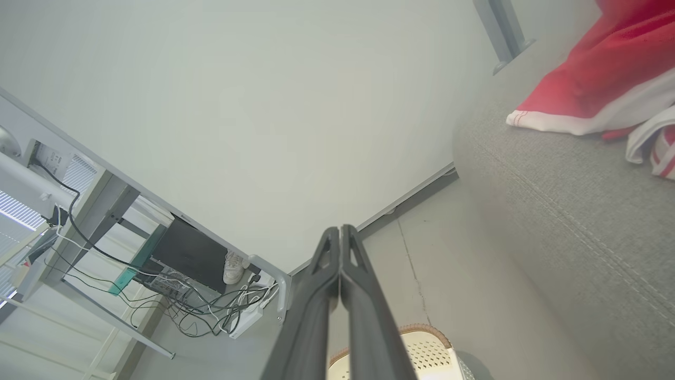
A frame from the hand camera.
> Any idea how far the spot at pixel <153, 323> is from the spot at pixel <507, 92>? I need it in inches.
108.7
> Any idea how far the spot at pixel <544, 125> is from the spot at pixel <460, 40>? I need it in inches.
18.0
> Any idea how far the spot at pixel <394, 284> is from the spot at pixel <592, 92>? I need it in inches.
24.3
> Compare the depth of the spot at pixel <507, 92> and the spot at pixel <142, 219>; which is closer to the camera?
spot at pixel <507, 92>
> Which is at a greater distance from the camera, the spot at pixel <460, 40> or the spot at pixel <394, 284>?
spot at pixel <394, 284>
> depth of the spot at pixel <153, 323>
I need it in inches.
84.2
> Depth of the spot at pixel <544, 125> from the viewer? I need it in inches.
10.2
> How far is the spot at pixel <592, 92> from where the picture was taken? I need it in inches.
7.7
